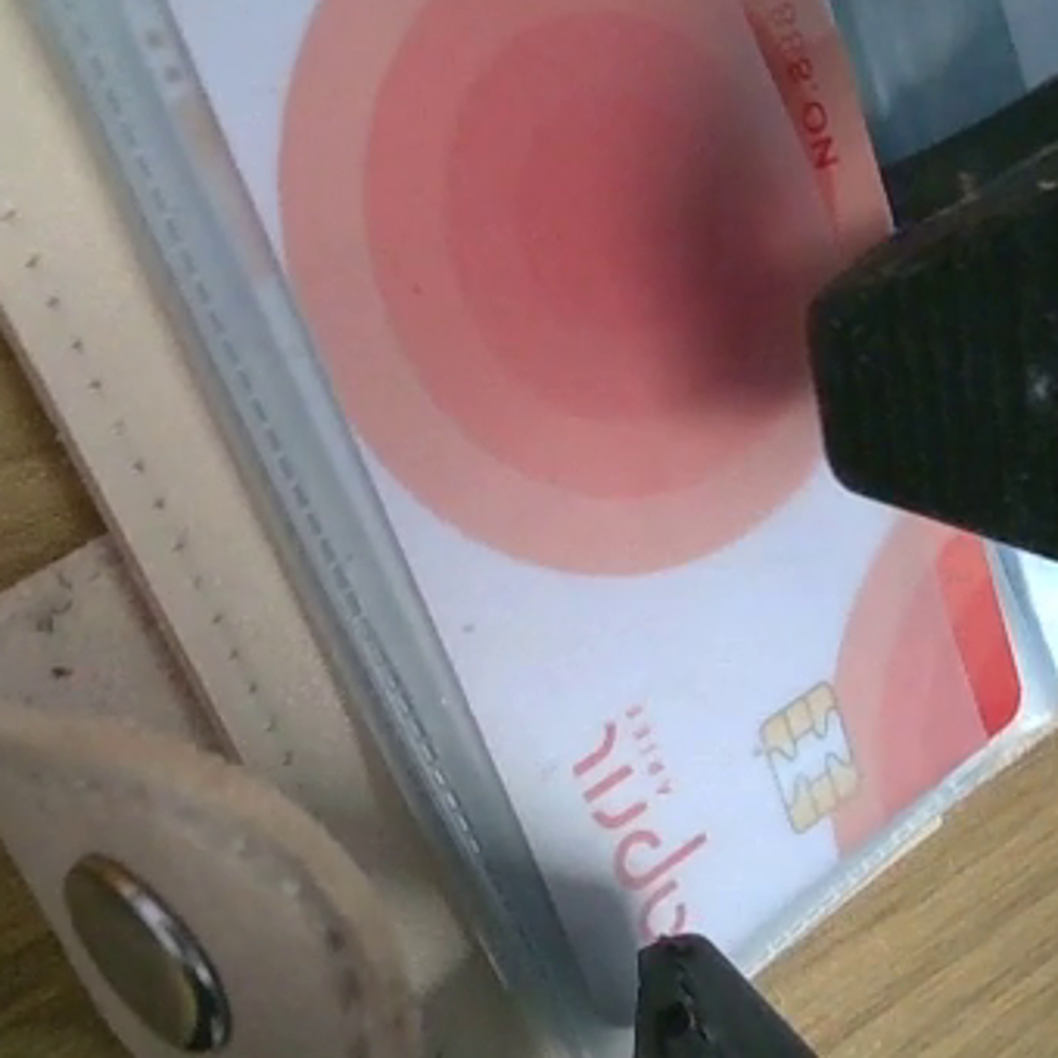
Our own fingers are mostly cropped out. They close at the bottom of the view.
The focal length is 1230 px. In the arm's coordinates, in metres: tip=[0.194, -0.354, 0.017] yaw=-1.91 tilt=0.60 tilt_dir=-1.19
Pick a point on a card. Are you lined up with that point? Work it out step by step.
Card: pixel (533, 85)
Spot straight below the gripper: (493, 1012)
Gap right in the picture: about 0.002 m
Gap up in the picture: about 0.071 m
Picture right, in the arm's axes = (cos(yaw), sin(yaw)) = (cos(-1.91), sin(-1.91)) = (-0.333, -0.943)
Picture up, in the arm's axes = (-sin(yaw), cos(yaw)) = (0.943, -0.333)
Move = gap right * picture right + gap up * picture up = 0.002 * (-0.333, -0.943) + 0.071 * (0.943, -0.333) = (0.066, -0.026) m
Goal = tip + move = (0.194, -0.354) + (0.066, -0.026) = (0.260, -0.380) m
Distance to move = sqrt(0.066^2 + (-0.026)^2) = 0.071 m
Lined up (within 0.02 m)? 0.071 >= 0.02, so no
